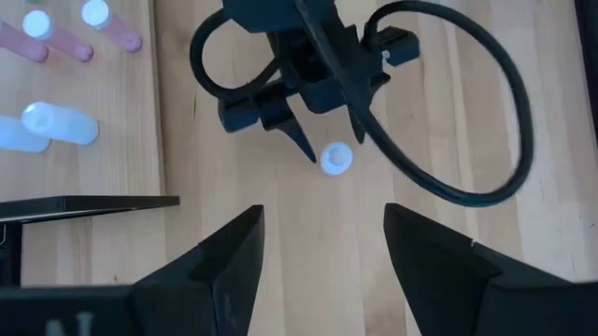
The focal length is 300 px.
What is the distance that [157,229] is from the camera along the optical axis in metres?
0.373

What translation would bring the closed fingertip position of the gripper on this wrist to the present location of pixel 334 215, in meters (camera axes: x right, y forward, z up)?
(0.033, 0.254, -0.040)

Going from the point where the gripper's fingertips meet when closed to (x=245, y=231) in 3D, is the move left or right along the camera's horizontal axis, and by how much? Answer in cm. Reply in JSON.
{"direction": "left", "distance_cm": 2.5}

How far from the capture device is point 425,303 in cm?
8.1

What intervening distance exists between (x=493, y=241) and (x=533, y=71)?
21.3cm

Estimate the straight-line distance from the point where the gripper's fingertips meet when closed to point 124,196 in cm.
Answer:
22.4

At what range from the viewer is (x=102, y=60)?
34.9 centimetres

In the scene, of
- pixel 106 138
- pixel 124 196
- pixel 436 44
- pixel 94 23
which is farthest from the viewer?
pixel 436 44

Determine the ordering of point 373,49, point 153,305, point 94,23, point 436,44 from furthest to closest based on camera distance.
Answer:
point 436,44, point 94,23, point 373,49, point 153,305

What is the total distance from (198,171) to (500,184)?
0.366 metres

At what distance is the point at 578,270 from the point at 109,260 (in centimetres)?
55.7

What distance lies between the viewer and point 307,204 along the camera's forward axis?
36.6 centimetres

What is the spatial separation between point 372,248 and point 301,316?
11.6 cm

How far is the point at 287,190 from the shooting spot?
369mm

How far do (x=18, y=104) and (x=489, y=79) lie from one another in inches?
22.16

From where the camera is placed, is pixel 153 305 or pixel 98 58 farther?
pixel 98 58

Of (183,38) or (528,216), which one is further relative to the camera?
(183,38)

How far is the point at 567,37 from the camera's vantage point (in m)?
0.366

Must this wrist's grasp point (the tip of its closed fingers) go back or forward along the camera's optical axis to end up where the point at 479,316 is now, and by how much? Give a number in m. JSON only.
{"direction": "back", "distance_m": 0.049}

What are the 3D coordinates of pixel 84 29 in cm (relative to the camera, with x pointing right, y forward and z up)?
(-25.3, 35.3, 16.2)

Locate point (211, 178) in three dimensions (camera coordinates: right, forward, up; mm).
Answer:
(-108, 376, -15)

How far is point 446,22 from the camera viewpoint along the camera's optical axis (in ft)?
1.239

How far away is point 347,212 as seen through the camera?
0.363 meters

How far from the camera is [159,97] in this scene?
38.9 centimetres

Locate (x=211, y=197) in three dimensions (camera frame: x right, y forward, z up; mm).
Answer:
(-107, 374, -38)

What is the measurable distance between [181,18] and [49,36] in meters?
0.153
